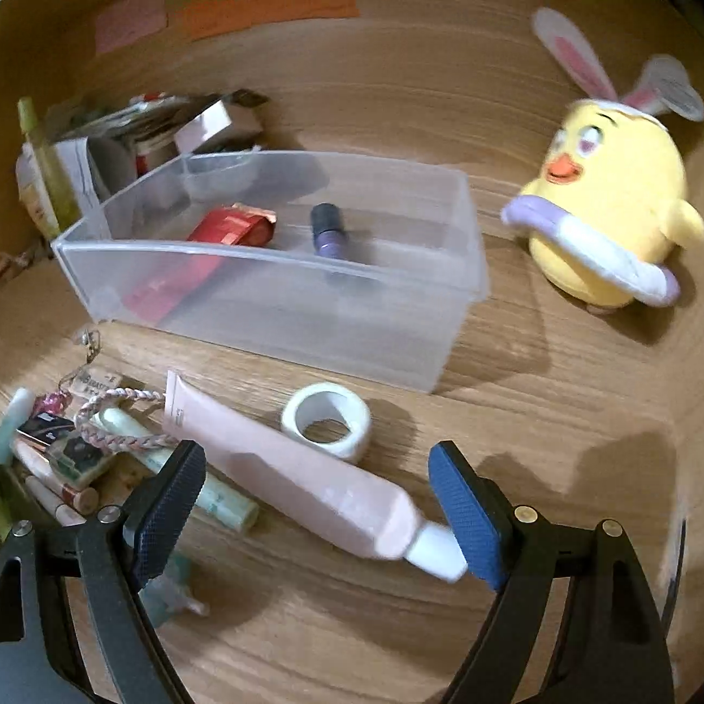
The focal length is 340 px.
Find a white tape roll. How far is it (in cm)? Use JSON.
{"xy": [319, 402], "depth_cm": 15.1}
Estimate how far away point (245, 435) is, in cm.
12.6
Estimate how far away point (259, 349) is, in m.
0.192
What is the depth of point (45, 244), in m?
0.334
